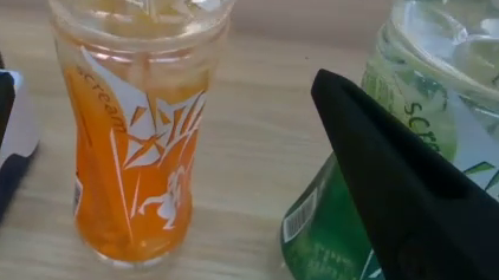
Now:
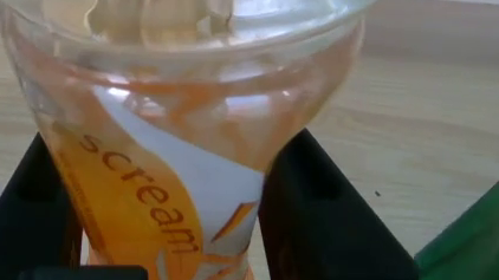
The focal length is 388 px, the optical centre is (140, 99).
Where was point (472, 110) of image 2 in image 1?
hidden
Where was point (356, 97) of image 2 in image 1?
hidden
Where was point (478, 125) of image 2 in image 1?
hidden
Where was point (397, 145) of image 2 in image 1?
hidden
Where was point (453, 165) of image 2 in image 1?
hidden
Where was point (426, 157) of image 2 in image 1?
hidden
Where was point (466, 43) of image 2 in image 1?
hidden
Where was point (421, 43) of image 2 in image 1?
hidden
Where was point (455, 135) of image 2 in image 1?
hidden
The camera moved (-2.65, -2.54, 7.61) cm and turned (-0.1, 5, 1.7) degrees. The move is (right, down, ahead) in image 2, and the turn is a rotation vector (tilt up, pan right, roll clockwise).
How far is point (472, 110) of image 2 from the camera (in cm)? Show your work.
Match in image 1: hidden, so can't triangulate
Depth by eye ≈ 32.0 cm
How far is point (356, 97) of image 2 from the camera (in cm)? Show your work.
Match in image 1: hidden, so can't triangulate
Depth by eye ≈ 32.1 cm
